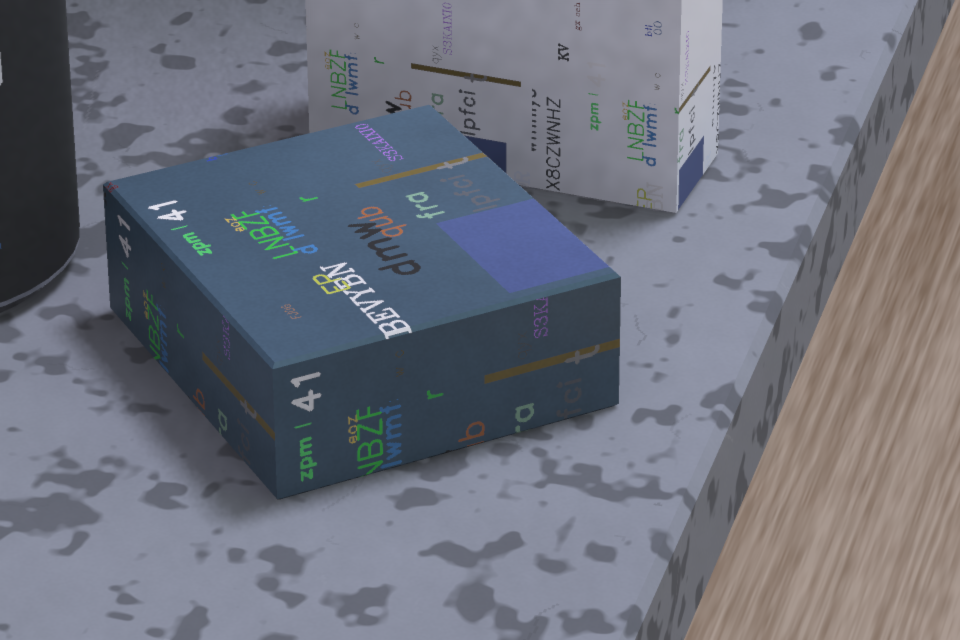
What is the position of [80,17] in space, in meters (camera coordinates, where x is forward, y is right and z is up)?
(0.880, -0.090, 0.068)

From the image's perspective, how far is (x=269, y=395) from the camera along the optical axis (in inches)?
27.46

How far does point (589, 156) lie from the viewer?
2.624 feet

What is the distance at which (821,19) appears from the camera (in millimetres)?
878

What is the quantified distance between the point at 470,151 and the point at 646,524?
0.321 ft

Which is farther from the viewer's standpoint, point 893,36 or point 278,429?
point 893,36

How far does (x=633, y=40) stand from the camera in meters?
0.783

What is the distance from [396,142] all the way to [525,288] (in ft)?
0.205

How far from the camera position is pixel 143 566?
0.690m

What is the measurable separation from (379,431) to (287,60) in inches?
6.72

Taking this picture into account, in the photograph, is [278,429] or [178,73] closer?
[278,429]

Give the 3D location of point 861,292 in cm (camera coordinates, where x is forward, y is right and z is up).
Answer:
(226.8, 22.1, 1.6)

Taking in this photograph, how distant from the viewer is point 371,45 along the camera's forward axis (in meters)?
0.806

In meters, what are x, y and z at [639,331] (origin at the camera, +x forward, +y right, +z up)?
(0.759, 0.031, -0.002)

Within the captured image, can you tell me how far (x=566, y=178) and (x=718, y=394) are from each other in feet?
0.272

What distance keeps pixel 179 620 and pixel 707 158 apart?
0.191m

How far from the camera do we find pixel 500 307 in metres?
0.711

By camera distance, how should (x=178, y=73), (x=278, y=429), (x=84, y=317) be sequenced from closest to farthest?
(x=278, y=429)
(x=84, y=317)
(x=178, y=73)

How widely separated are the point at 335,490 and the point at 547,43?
124 mm

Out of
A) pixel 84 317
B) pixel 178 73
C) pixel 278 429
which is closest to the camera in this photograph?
pixel 278 429

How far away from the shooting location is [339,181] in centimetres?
75.2

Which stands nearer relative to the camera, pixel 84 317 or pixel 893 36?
pixel 84 317

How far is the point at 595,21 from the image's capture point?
0.784m
